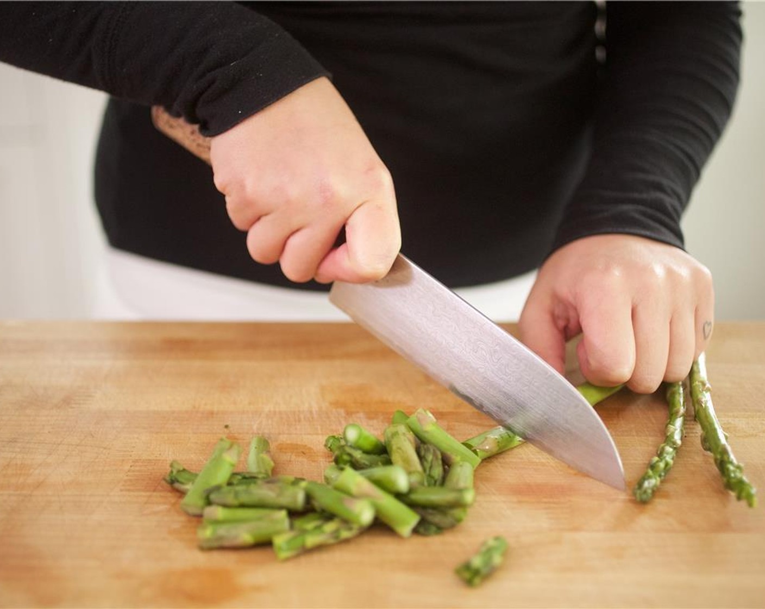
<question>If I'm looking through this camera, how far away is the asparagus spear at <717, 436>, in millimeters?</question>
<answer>From the viewpoint of this photo, the asparagus spear at <717, 436> is 565 millimeters away.</answer>
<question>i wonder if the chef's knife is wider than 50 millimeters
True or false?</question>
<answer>false</answer>
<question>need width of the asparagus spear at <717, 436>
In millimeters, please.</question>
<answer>The asparagus spear at <717, 436> is approximately 12 millimeters in width.</answer>
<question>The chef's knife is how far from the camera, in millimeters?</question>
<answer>The chef's knife has a depth from the camera of 585 millimeters.</answer>
